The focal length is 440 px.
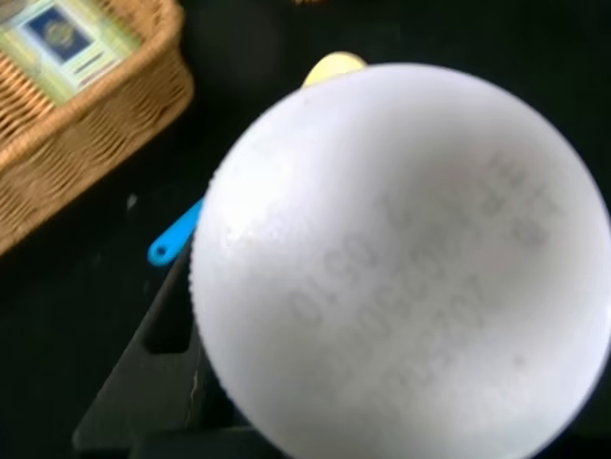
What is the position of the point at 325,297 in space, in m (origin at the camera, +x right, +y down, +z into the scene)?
(0.002, 0.008, 0.054)

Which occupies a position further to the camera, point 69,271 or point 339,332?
point 69,271

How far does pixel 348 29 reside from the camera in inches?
12.12

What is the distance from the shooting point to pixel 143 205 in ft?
0.854

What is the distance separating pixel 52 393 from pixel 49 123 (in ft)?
0.456

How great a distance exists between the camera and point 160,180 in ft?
0.871

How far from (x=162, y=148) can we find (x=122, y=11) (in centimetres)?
8.3

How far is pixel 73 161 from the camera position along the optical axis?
0.765 feet

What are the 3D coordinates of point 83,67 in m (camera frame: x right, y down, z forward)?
(-0.128, -0.094, 0.250)

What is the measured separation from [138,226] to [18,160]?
73 millimetres

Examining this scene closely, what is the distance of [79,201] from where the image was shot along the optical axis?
25.7 centimetres

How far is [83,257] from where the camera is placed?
0.816 ft

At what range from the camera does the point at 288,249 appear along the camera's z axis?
0.182 feet

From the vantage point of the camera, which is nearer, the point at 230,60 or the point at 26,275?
the point at 26,275

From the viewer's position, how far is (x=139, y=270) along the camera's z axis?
25.0 cm

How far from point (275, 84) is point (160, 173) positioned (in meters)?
0.096

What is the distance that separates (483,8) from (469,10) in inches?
0.44

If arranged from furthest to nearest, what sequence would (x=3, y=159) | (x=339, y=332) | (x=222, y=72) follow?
1. (x=222, y=72)
2. (x=3, y=159)
3. (x=339, y=332)

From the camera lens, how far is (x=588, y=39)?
32.9 cm

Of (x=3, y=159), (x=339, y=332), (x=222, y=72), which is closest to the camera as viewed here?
(x=339, y=332)

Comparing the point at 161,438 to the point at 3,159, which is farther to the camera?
the point at 3,159

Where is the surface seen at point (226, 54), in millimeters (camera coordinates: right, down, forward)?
(-53, -117, 292)

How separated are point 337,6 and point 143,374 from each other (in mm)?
306
